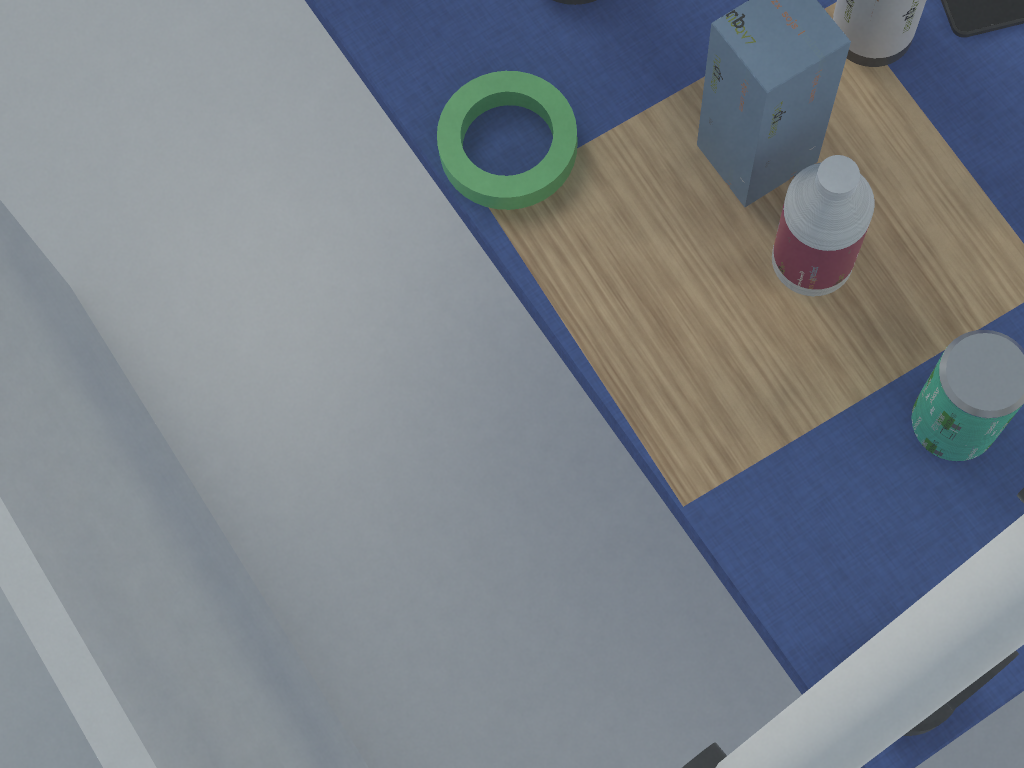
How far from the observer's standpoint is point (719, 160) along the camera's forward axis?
1371mm

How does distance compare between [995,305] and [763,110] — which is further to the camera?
[995,305]

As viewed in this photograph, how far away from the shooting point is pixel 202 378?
89.08 inches

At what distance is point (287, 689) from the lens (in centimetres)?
166.3

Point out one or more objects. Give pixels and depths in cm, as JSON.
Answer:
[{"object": "can", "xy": [970, 395], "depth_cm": 119.7}]

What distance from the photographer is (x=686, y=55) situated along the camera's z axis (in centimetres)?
142.8

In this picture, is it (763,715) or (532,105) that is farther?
(763,715)

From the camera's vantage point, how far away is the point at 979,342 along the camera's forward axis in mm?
1209

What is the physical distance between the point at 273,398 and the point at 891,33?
3.679 ft

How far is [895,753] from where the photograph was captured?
1242mm

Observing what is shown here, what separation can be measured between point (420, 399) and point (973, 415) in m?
1.13

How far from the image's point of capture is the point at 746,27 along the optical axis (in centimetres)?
121.2

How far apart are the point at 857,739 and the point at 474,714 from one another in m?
1.36

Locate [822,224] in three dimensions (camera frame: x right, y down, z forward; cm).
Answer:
(22.7, -11.7, 124.3)

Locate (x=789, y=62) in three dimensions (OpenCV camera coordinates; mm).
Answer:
(196, -227, 1201)

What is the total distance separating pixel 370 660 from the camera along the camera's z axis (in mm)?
2134

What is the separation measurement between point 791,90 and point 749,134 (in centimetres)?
6.5

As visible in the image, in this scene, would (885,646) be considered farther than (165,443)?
No
